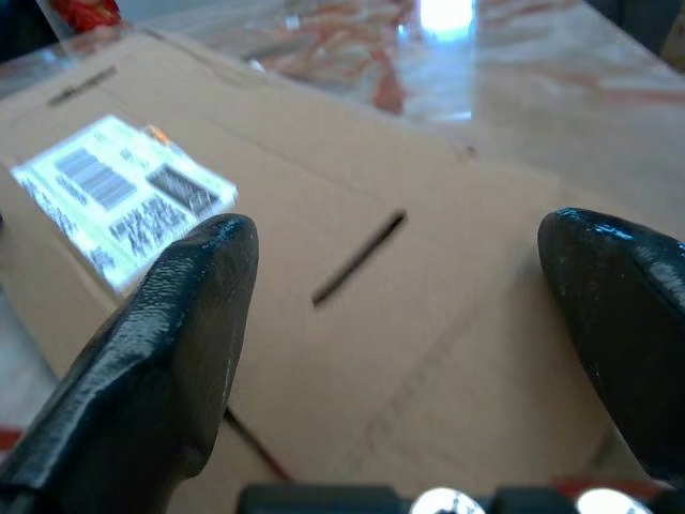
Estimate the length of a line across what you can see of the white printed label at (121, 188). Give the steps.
Actual size ≈ 5.1 cm
Edge pixels: (67, 236), (169, 147)
Size in pixels = √((169 - 67)² + (236 - 147)²) = 135 px
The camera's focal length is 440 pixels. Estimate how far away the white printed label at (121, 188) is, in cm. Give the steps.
Depth = focal length · actual size / size in pixels = 440 · 5.1 / 135 = 16.6 cm
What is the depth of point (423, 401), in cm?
8.7
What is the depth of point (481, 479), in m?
0.076
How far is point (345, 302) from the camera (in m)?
0.105
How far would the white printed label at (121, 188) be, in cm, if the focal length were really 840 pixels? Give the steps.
Depth = focal length · actual size / size in pixels = 840 · 5.1 / 135 = 31.7 cm
